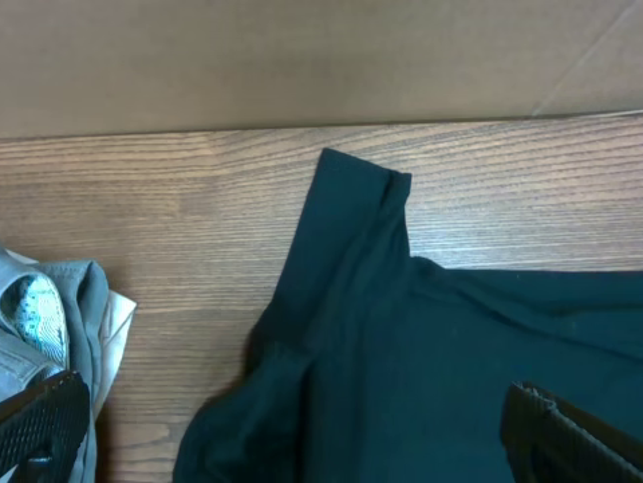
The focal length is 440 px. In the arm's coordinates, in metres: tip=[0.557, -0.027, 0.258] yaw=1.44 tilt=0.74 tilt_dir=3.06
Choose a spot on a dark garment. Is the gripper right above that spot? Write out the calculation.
Dark garment: pixel (395, 340)
Spot straight below the gripper: (307, 376)
Error right in the picture ≈ 0.070 m
Error up in the picture ≈ 0.028 m
Picture right, in the arm's axes = (cos(yaw), sin(yaw)) = (cos(1.44), sin(1.44)) = (0.130, 0.991)
Picture up, in the arm's axes = (-sin(yaw), cos(yaw)) = (-0.991, 0.130)
Move = error right × picture right + error up × picture up = 0.070 × (0.130, 0.991) + 0.028 × (-0.991, 0.130) = (-0.019, 0.073) m
Target = tip + move = (0.557, -0.027) + (-0.019, 0.073) = (0.538, 0.046) m
Length of the move = √((-0.019)² + 0.073²) = 0.075 m
Lined up (within 0.02 m)? 0.075 ≥ 0.02, so no
